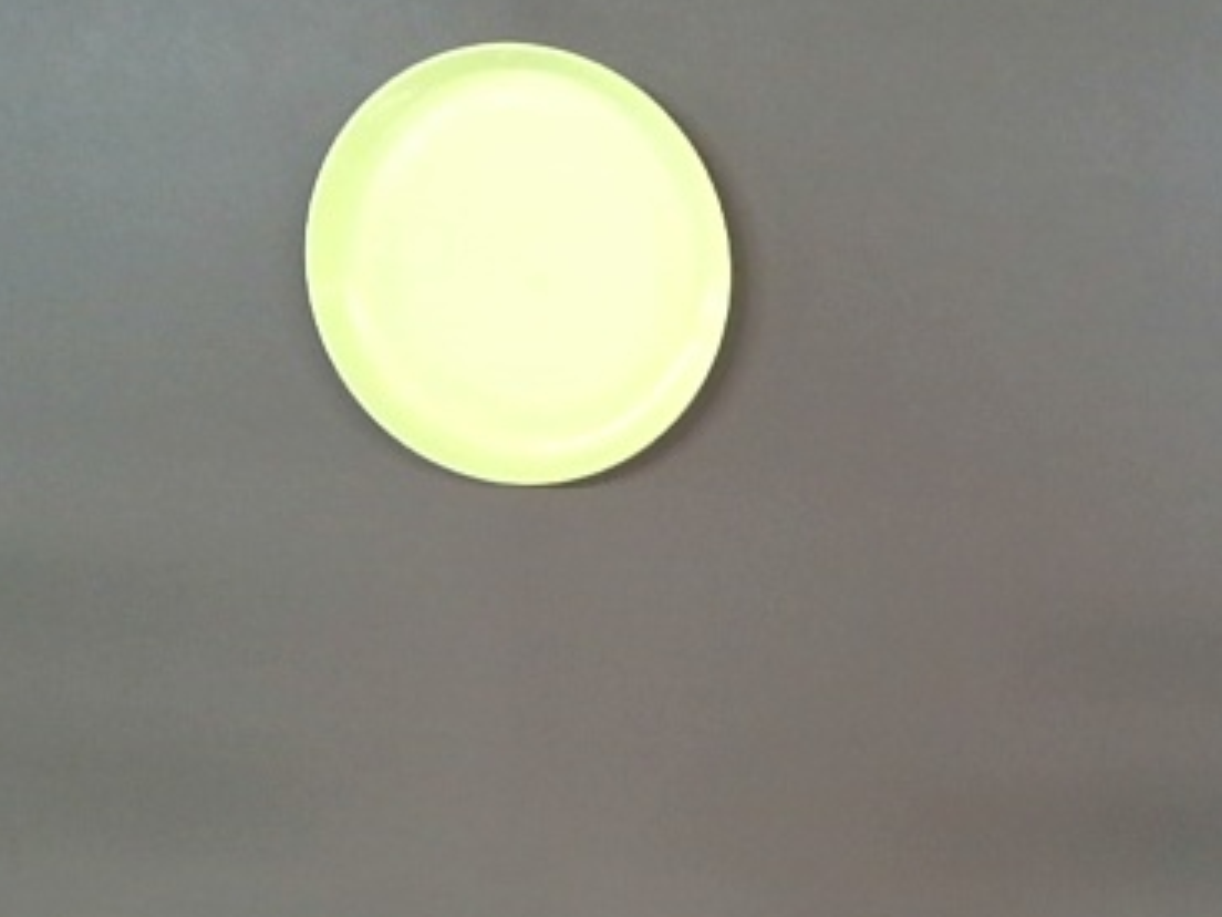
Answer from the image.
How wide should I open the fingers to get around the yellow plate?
About 7.4 inches.
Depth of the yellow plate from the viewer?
About 22.6 inches.
